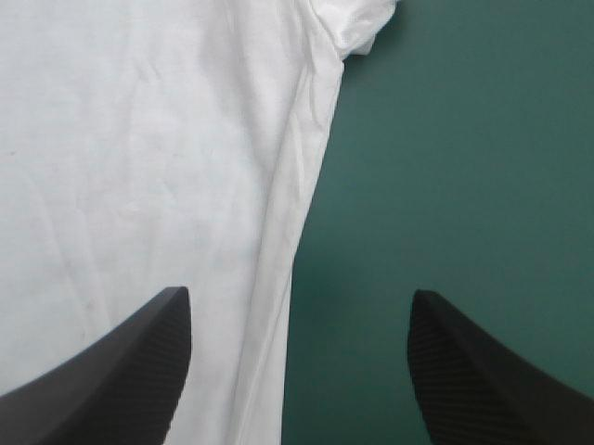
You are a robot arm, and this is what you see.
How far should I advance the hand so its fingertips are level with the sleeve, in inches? Roughly 7.7 in.
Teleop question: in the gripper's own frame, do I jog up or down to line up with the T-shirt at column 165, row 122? It's up.
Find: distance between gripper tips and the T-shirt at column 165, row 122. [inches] About 7.1 in straight-line.
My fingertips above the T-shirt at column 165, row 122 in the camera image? No.
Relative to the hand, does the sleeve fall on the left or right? Pretty sure it's right.
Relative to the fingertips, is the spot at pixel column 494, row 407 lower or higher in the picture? In the picture, the spot at pixel column 494, row 407 appears lower than the fingertips.
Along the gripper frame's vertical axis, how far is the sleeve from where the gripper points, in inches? Jog 3.0 in up.
